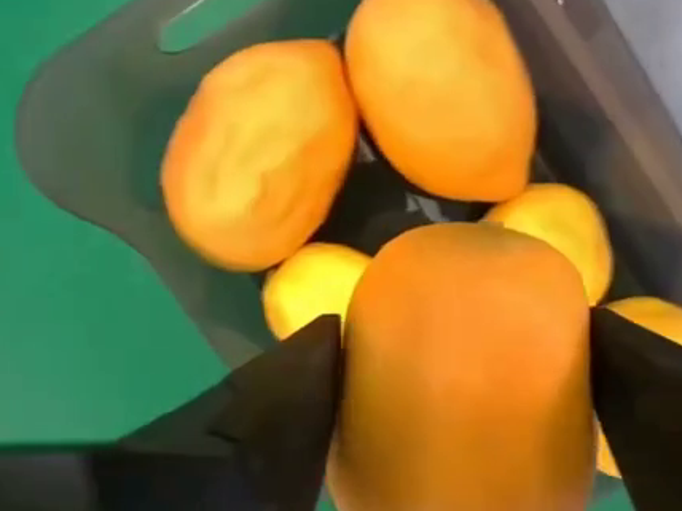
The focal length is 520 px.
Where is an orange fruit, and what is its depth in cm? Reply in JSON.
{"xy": [464, 374], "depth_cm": 8.2}
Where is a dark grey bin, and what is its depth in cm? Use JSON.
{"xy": [102, 112], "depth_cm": 20.8}
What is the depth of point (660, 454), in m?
0.08
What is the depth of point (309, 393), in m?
0.08
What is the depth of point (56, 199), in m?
0.21
